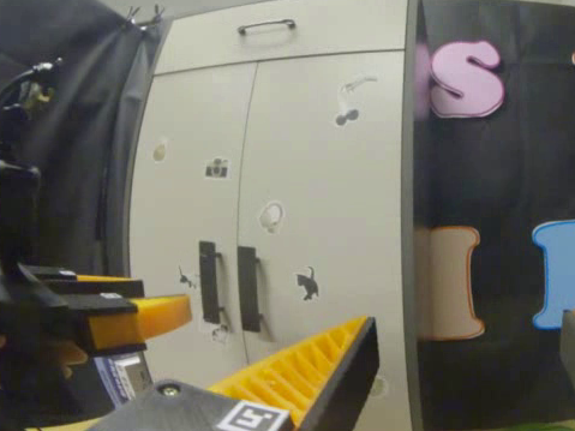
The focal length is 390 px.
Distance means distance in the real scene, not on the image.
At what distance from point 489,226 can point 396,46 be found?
494 mm

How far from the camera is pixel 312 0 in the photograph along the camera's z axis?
0.604m

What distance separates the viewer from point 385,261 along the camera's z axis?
0.504m

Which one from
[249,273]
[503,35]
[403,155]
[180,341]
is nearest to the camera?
[403,155]

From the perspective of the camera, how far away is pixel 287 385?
0.112m

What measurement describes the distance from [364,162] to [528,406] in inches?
31.07

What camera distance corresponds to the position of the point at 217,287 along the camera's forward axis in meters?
0.626

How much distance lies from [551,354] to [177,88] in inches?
40.68

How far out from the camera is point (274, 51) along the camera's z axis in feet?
2.023

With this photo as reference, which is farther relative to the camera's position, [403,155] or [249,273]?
[249,273]

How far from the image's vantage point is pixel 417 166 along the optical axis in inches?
21.14

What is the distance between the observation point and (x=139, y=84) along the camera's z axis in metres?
1.182

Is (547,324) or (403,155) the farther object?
(547,324)

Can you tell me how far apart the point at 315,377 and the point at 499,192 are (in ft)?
2.582

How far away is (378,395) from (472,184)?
21.68 inches

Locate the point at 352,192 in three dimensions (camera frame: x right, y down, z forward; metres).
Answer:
(0.091, -0.036, 0.534)

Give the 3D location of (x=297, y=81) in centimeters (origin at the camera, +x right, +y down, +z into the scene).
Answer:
(0.4, -24.0, 59.2)

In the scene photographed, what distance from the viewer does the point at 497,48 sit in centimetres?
76.2

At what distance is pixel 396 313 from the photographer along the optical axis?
0.493 meters

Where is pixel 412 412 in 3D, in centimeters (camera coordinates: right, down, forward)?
(14.0, 33.0, 47.7)

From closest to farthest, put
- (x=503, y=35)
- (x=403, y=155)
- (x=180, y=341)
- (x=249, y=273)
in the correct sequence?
(x=403, y=155), (x=249, y=273), (x=180, y=341), (x=503, y=35)

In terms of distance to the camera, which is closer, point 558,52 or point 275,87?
point 275,87

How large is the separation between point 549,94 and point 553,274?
500mm
